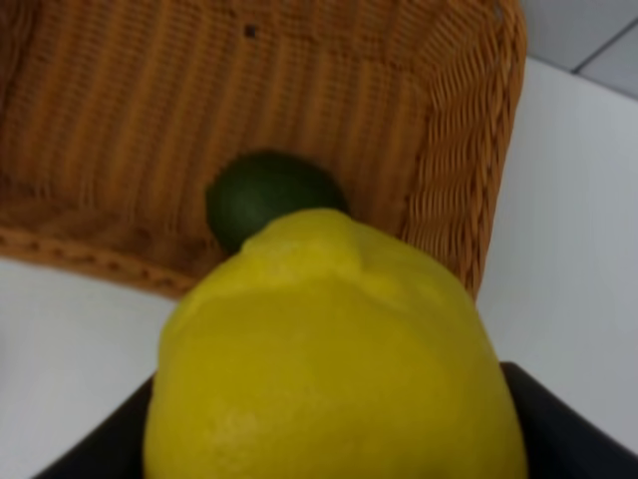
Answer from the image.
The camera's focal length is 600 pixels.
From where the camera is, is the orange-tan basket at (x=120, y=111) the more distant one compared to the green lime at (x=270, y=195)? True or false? true
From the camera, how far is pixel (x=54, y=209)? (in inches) I'd say 12.6in.
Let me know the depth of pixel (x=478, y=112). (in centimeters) Close to 34.1cm.
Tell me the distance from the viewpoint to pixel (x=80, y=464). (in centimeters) Around 10.1cm.
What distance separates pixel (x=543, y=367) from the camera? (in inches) Depth: 14.9in.
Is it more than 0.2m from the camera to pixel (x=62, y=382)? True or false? true
